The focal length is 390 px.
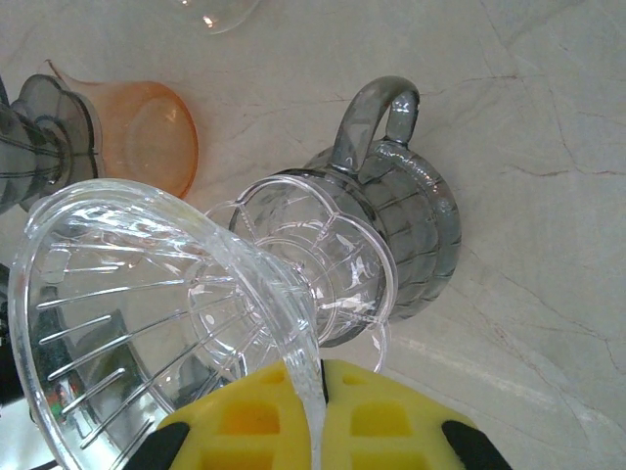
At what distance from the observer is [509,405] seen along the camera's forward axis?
22.1cm

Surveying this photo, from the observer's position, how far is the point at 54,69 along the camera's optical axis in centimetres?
36.9

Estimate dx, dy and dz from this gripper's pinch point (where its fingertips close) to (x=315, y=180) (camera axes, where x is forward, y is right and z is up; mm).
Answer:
(60, 1, 57)

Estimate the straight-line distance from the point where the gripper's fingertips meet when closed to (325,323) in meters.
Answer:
0.07

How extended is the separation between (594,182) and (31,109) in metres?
0.32

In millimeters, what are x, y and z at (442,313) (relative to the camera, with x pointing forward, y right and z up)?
(231, 81, -47)

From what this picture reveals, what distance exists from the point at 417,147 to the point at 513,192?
0.06 meters

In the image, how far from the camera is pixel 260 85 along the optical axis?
10.54 inches

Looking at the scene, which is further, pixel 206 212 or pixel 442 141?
pixel 206 212

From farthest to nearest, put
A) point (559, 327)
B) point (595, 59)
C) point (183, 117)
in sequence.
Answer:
point (183, 117)
point (559, 327)
point (595, 59)

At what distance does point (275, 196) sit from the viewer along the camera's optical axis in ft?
0.53

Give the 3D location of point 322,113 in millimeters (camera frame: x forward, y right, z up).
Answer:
(249, 9, 80)

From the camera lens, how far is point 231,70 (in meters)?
0.28

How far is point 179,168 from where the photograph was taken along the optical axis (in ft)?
0.98

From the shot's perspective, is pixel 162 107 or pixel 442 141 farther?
pixel 162 107

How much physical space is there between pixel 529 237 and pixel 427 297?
6.2 centimetres

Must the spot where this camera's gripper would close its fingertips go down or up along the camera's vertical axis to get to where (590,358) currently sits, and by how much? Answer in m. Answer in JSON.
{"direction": "down", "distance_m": 0.029}

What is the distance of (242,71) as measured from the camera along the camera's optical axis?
0.897 ft

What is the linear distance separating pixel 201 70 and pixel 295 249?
200 millimetres

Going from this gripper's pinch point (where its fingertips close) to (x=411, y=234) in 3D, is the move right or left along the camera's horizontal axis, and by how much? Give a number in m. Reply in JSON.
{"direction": "right", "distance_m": 0.046}

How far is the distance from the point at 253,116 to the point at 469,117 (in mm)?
144

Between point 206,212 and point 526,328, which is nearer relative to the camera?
point 526,328

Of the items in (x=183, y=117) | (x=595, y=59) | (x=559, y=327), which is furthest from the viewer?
(x=183, y=117)

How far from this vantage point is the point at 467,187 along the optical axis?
21.5 centimetres

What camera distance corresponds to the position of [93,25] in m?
0.34

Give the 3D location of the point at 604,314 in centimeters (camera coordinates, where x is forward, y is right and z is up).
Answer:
(19.3, 15.1, -4.0)

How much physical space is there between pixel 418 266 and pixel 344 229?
0.175 ft
